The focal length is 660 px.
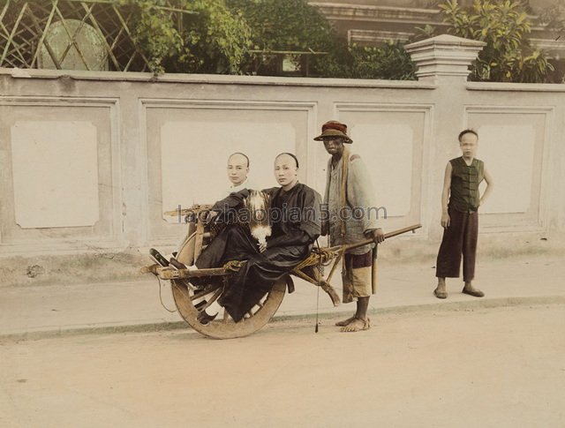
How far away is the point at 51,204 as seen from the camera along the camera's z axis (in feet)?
24.0

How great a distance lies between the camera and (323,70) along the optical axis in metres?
10.7

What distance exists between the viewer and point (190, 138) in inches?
304

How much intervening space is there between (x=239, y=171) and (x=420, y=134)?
3.79 metres

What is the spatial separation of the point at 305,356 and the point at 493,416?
161cm

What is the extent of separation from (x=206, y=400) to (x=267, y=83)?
4.51m

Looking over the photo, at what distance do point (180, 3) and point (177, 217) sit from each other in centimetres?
258

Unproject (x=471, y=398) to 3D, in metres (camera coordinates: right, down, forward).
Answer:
(1.26, 1.23, 4.41)

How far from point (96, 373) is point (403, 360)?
2.32m

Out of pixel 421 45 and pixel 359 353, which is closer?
pixel 359 353

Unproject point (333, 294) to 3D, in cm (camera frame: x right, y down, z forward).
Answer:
(45, 71, 584)

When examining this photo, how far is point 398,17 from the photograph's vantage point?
11.7 m

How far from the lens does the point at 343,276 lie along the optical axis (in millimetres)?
6082

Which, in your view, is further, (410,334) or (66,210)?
(66,210)

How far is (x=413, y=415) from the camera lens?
13.6ft

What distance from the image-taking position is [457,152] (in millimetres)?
8828

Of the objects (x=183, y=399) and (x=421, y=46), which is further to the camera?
(x=421, y=46)

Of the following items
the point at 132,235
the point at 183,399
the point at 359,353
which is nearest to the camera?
the point at 183,399

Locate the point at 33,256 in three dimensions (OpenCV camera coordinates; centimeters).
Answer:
(-274, 47, 728)

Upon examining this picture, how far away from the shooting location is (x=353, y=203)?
589 centimetres

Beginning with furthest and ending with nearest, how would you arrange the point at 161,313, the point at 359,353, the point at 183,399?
the point at 161,313, the point at 359,353, the point at 183,399

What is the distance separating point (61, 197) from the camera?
24.1ft

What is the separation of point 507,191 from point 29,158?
242 inches
